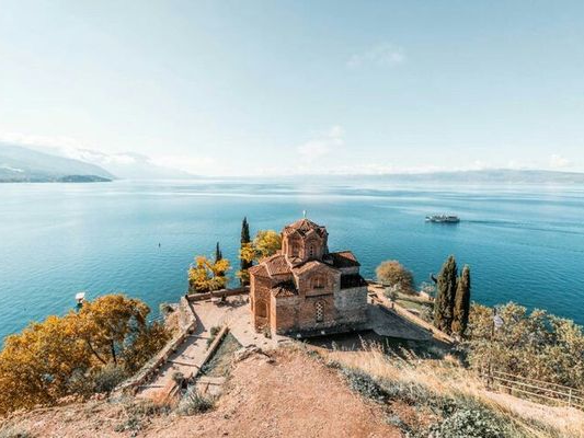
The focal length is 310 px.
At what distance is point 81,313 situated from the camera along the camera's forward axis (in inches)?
970

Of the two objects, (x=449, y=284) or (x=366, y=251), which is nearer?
(x=449, y=284)

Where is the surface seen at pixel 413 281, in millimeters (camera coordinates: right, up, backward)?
(23264, -12285, -59046)

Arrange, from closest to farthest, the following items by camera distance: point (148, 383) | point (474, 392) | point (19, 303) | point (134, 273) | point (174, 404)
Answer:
point (474, 392)
point (174, 404)
point (148, 383)
point (19, 303)
point (134, 273)

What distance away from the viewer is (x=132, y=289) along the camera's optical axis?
5491 centimetres

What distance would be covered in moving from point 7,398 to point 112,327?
7.39 metres

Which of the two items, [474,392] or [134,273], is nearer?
[474,392]

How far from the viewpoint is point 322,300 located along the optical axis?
31.6 m

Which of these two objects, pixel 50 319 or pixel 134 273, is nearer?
pixel 50 319

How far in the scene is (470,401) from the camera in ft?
32.4

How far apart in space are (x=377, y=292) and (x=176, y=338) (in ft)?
90.5

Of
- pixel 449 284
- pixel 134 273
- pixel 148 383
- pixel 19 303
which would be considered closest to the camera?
pixel 148 383

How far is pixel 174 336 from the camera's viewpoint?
1229 inches

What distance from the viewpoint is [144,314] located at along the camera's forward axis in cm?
2772

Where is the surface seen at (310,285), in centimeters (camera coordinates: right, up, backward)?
(187, -682, -3107)

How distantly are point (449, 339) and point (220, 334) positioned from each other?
79.2 feet

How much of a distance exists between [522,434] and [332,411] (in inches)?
229

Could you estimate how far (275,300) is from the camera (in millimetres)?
30330

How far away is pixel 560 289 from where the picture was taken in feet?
178

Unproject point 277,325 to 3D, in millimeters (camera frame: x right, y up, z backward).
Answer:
(-1434, -10799, -30697)

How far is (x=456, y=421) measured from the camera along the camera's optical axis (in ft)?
28.7

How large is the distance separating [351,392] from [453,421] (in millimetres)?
4350

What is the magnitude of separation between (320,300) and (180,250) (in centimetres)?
5701
